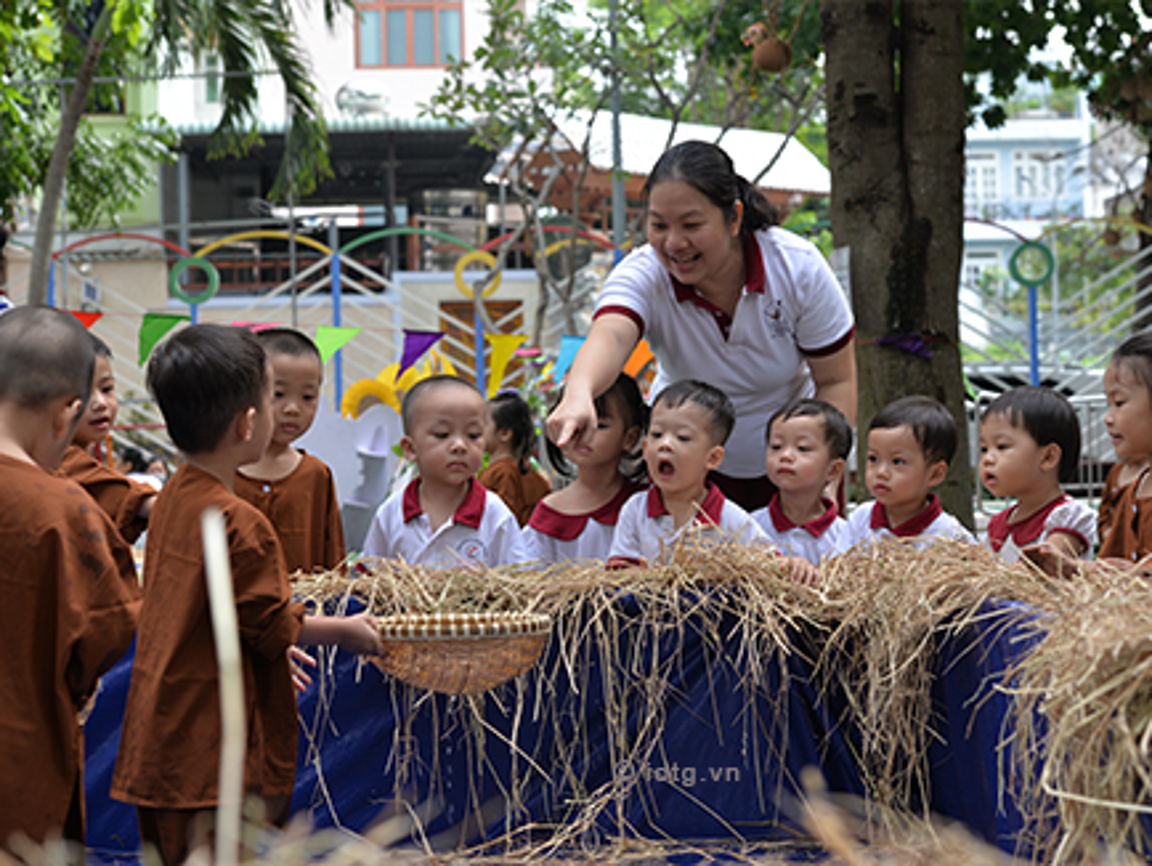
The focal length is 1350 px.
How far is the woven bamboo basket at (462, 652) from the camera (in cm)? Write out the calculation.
Opposite edges: (371, 658), (541, 653)
True size ≈ 34.6 cm
Size in the image = √((541 - 371)² + (658 - 653)²) = 170 px
Depth = focal length × true size / size in the image = 1350 × 34.6 / 170 = 274.8 cm
